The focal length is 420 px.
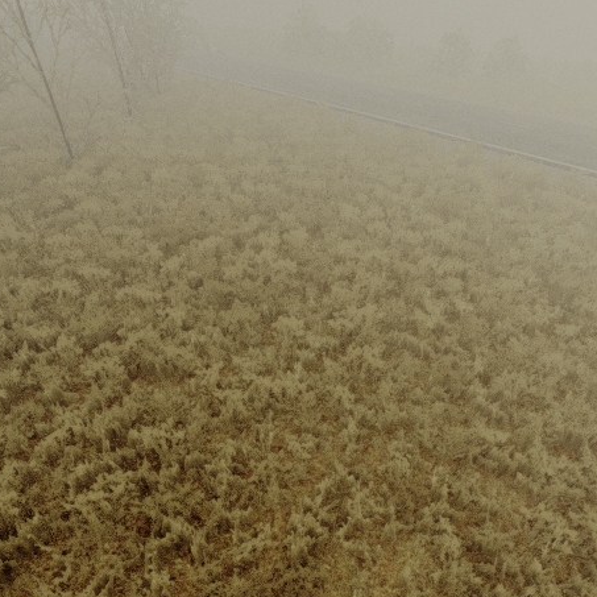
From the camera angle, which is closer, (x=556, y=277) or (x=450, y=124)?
(x=556, y=277)

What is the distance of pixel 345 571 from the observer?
4.32m

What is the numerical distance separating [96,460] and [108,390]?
1.29 metres

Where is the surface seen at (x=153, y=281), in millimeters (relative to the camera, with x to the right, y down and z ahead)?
(-2776, -298, 8174)

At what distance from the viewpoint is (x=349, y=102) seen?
23162mm

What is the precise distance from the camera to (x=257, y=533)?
4644 mm

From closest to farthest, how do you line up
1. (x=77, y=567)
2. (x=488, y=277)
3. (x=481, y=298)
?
(x=77, y=567) → (x=481, y=298) → (x=488, y=277)

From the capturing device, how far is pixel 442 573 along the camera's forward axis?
412 cm

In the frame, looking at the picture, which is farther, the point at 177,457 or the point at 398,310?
the point at 398,310

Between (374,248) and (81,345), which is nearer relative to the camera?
(81,345)

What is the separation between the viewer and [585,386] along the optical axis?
647cm

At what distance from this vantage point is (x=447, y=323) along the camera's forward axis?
756 centimetres

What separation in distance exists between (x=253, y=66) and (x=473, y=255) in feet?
94.8

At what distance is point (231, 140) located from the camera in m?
17.3

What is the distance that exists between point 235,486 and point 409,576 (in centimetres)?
222

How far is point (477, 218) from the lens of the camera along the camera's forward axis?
11464 mm

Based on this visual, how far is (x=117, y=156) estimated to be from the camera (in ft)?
48.3

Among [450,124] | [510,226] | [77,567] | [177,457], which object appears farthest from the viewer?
[450,124]

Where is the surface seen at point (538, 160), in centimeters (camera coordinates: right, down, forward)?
(891, -506, 1606)

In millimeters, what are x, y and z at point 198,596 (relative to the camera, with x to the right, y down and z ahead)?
(-1027, 3064, 4093)

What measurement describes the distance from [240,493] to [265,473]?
0.47 metres
